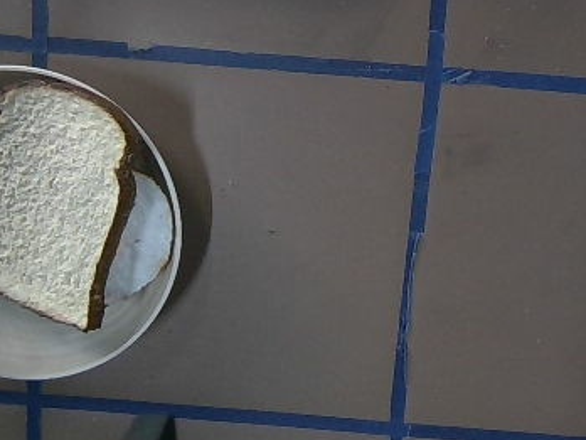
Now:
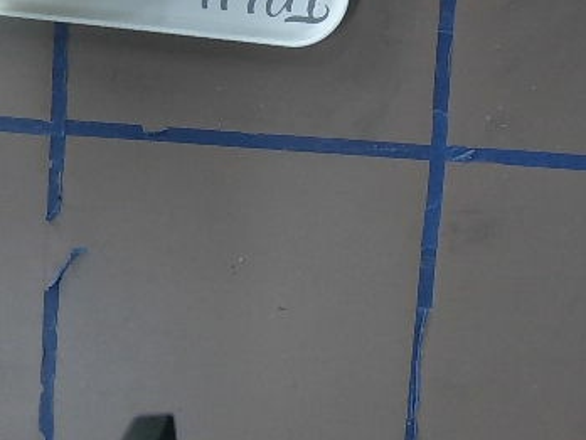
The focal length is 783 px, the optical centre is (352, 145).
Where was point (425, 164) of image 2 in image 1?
[419, 86]
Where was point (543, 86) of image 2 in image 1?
[543, 6]
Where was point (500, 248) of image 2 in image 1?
[495, 173]
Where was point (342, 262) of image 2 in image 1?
[334, 185]
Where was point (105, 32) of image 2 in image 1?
out of view
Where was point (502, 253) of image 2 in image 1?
[497, 178]
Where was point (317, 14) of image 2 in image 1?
out of view
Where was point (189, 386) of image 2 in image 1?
[179, 309]
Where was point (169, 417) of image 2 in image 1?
on the gripper
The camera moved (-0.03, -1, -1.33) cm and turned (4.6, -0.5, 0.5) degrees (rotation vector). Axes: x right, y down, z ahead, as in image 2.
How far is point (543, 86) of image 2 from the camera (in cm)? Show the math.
In image 1: (543, 6)
Lens distortion: small
Corrected for the turn = (543, 6) rotated by (-4.6, 0.5, -0.5) degrees = (547, 68)
Shift in y = 68 − 86 = -18 px
Pixels from centre = 68 − 145 = -77 px
Depth = (focal length × move down − pixels from centre × move ahead) ÷ shift = (783 × (-1) − (-77) × (-1.33)) ÷ (-18) = (-783 − 102.41) ÷ (-18) = -885.41 ÷ (-18) = 49.2 cm
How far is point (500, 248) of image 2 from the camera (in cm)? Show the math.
In image 1: (495, 173)
Lens distortion: small
Corrected for the turn = (495, 173) rotated by (-4.6, 0.5, -0.5) degrees = (503, 235)
Shift in y = 235 − 248 = -13 px
Pixels from centre = 235 − 145 = 90 px
Depth = (focal length × move down − pixels from centre × move ahead) ÷ shift = (783 × (-1) − 90 × (-1.33)) ÷ (-13) = (-783 − (-119.7)) ÷ (-13) = -663.3 ÷ (-13) = 51.0 cm
